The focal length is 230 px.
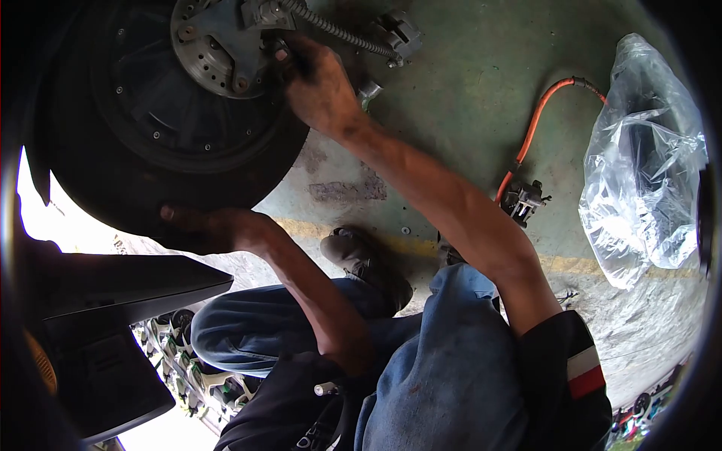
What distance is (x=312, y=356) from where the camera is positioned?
313mm

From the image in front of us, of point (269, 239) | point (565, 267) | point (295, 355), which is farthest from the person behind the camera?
point (565, 267)

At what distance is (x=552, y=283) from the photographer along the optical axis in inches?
16.82

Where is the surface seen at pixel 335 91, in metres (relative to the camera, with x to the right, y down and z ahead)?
(-0.026, -0.128, 0.197)

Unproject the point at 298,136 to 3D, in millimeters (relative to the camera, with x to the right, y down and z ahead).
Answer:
(-99, -137, 337)

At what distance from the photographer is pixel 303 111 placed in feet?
0.673

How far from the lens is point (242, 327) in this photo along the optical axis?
32.8 centimetres

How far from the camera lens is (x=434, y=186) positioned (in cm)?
22.6

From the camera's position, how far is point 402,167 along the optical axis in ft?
0.738

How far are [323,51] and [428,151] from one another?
27.4 centimetres

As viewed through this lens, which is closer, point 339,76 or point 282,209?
point 339,76

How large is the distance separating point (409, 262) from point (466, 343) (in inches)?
15.55

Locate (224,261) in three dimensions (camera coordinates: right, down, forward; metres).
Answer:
(-0.635, 0.174, 0.929)

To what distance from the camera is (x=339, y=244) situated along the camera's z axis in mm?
512

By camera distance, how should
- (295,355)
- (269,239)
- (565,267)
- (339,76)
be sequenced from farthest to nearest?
(565,267), (295,355), (269,239), (339,76)

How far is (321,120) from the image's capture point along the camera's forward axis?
213 millimetres

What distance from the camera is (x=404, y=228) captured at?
1.650ft

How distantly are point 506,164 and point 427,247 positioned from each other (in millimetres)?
250

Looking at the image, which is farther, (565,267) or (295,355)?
(565,267)

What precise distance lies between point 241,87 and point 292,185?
382 mm

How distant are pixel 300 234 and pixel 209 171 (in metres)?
0.429

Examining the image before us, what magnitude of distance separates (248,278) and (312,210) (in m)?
0.603
